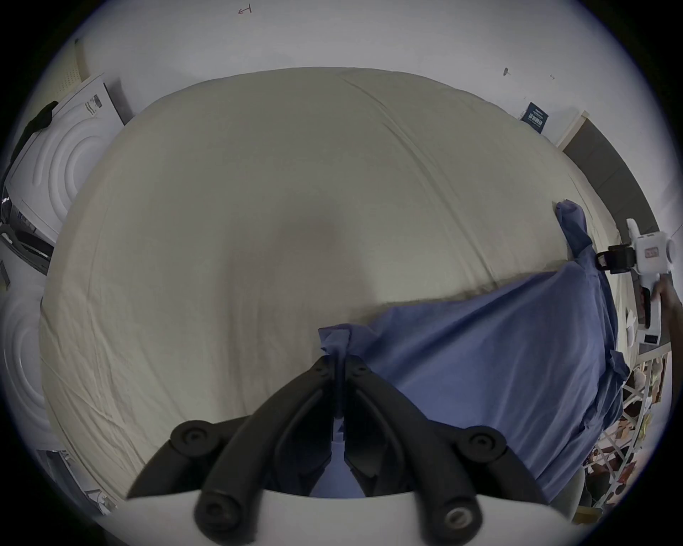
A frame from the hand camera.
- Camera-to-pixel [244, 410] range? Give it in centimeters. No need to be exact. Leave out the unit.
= 11
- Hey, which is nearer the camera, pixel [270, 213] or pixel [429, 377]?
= pixel [429, 377]
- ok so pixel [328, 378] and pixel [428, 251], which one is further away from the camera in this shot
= pixel [428, 251]
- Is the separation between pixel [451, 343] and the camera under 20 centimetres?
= Yes.
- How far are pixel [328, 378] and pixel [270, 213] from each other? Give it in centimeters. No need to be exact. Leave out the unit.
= 14
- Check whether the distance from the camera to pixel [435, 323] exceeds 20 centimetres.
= No.
